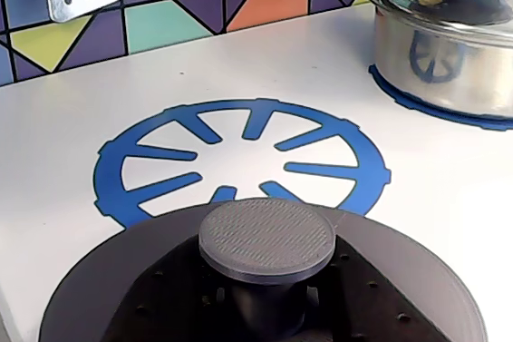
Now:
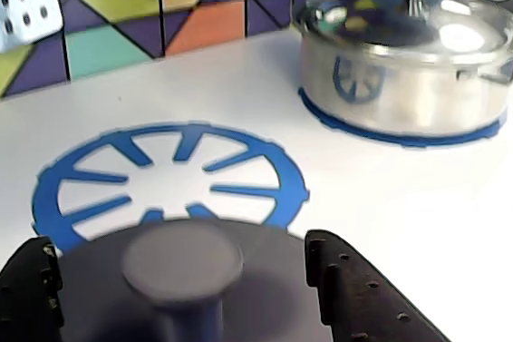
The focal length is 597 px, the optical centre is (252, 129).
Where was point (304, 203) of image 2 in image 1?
[385, 185]
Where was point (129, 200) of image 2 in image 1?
[199, 178]
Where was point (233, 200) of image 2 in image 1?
[309, 180]
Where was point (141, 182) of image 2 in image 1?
[211, 160]
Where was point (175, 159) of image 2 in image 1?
[245, 137]
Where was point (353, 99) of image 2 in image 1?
[430, 78]
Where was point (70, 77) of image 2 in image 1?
[128, 51]
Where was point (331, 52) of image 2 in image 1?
[408, 29]
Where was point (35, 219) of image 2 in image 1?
[98, 195]
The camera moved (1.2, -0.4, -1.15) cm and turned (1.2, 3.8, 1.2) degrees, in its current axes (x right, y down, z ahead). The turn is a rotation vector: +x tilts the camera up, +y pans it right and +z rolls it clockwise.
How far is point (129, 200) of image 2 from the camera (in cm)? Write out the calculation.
In image 1: (199, 178)
Lens distortion: small
With the camera's turn undone = (199, 178) rotated by (-1.2, -3.8, -1.2) degrees = (160, 193)
Parallax in x = 160 - 129 = 31 px
Pixels from centre = 160 - 252 = -92 px
Depth = (focal length * move right - pixels from centre * move ahead) / parallax = (597 * 1.2 - (-92) * (-1.15)) / 31 = (716.4 - 105.8) / 31 = 610.6 / 31 = 19.7 cm
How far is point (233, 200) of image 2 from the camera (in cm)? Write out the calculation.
In image 1: (309, 180)
Lens distortion: small
With the camera's turn undone = (309, 180) rotated by (-1.2, -3.8, -1.2) degrees = (270, 192)
Parallax in x = 270 - 233 = 37 px
Pixels from centre = 270 - 252 = 18 px
Depth = (focal length * move right - pixels from centre * move ahead) / parallax = (597 * 1.2 - 18 * (-1.15)) / 37 = (716.4 - (-20.7)) / 37 = 737.1 / 37 = 19.9 cm
